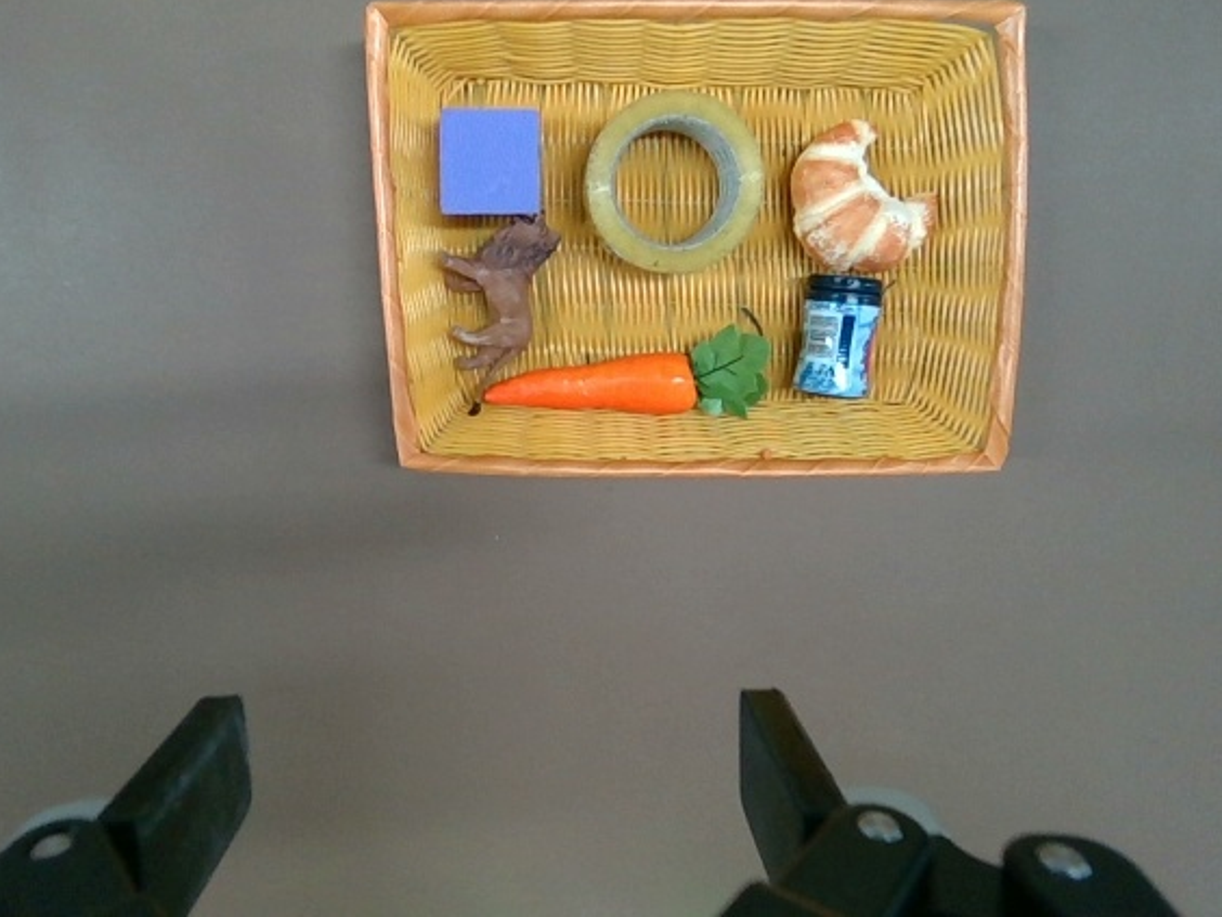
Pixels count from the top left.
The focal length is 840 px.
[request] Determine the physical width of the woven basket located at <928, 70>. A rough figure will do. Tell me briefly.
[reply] Somewhere near 0.39 m.
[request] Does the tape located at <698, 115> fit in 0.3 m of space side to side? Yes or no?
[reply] yes
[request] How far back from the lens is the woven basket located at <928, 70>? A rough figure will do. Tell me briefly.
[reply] Estimated at 0.53 m.
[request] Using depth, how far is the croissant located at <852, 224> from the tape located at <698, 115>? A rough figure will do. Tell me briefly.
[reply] Roughly 0.12 m.
